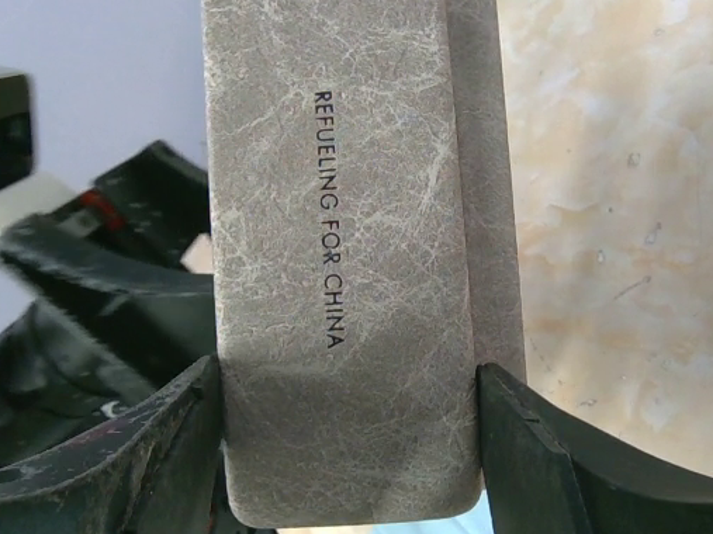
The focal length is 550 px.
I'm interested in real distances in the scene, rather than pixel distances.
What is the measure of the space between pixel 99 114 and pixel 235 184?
56.0 centimetres

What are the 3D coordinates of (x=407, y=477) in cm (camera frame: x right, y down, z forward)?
(1.3, 5.2, 13.4)

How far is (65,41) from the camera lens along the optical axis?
0.577m

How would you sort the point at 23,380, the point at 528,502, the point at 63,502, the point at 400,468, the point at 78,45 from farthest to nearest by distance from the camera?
the point at 78,45, the point at 23,380, the point at 400,468, the point at 528,502, the point at 63,502

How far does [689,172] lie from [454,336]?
166mm

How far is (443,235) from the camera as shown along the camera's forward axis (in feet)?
0.451

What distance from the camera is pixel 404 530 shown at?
317mm

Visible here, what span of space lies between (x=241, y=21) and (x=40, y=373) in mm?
174

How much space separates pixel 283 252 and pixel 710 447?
18.6 centimetres

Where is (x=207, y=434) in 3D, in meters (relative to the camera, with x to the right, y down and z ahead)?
(-0.031, 0.035, 0.114)

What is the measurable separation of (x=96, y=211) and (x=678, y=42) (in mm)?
269

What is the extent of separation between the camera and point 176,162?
0.276 metres

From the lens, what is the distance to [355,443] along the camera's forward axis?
0.134 meters

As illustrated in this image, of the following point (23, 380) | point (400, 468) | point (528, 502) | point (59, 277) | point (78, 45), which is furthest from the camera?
point (78, 45)

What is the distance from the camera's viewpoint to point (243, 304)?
138mm

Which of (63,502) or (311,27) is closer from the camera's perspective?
(63,502)

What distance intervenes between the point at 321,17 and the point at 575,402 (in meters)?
0.202

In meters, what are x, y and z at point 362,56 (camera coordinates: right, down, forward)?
(0.002, -0.053, 0.141)

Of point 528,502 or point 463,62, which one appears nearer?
point 528,502

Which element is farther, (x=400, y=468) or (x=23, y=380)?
(x=23, y=380)

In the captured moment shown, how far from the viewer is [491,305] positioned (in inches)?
5.89

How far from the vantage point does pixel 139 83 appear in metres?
0.626

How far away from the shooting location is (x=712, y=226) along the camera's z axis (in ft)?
0.730
